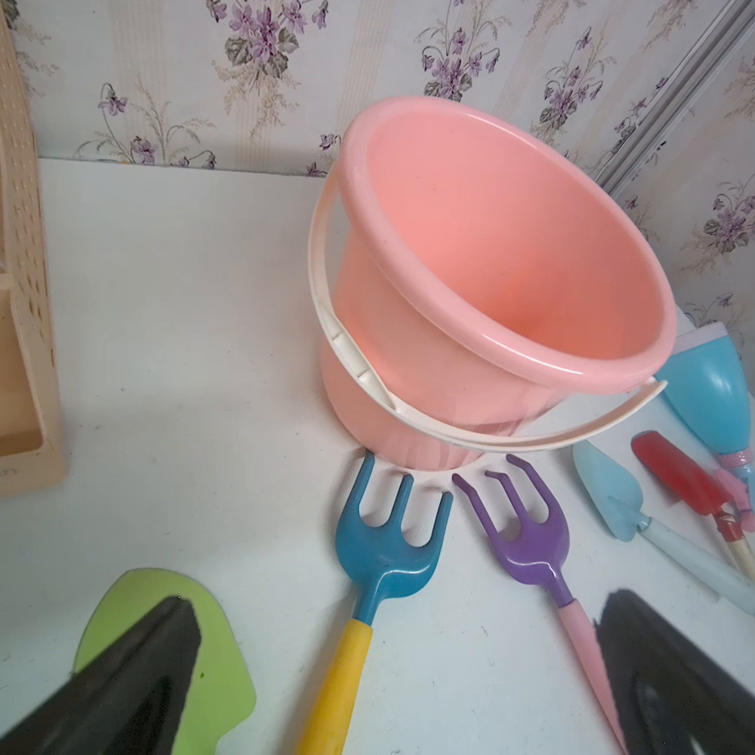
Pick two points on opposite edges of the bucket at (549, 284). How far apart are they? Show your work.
Physical span ≈ 22.2 cm
Opposite edges: (314, 305), (644, 239)
Span in the image = √((644 − 314)² + (305 − 239)²) = 337 px
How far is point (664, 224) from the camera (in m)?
0.774
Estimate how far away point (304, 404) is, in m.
0.336
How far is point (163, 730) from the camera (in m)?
0.082
